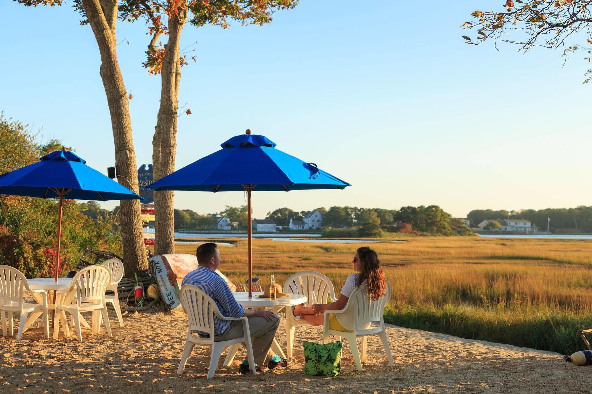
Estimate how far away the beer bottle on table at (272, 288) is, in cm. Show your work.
Edges: (273, 275), (272, 299)
Real size ~ 23.6 cm
Size in the image = sqrt((273 - 272)**2 + (299 - 275)**2) = 24 px
Focal length ~ 540 px
Distance = focal length * real size / size in the image = 540 * 23.6 / 24 = 531.0 cm
